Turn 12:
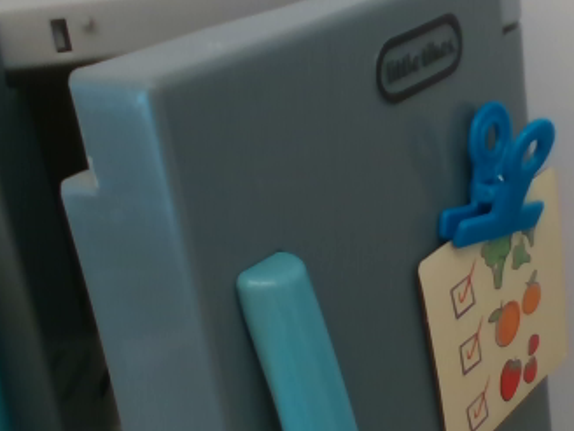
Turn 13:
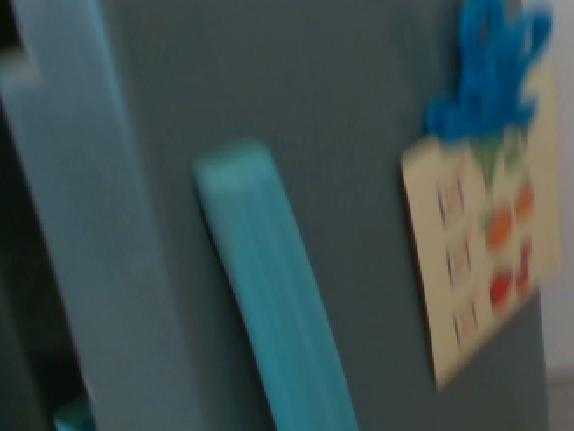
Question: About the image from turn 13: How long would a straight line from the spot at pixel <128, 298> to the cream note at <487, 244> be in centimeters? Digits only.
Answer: 12.4

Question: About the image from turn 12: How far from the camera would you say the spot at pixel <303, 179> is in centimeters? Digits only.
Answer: 26.5

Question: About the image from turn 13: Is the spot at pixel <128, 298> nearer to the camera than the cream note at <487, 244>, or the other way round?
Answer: spot at pixel <128, 298>

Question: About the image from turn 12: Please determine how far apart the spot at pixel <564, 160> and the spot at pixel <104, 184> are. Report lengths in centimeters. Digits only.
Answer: 32.0

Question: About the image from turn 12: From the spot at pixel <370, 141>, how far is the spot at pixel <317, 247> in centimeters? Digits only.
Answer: 3.5

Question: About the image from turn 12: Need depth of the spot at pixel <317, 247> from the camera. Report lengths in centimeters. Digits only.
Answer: 27.1

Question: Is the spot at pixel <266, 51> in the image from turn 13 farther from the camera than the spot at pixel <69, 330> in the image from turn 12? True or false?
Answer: false

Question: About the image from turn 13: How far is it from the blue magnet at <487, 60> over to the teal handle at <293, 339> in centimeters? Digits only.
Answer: 10.7

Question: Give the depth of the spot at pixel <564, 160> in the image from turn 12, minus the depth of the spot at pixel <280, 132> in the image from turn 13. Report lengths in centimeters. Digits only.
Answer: 26.7

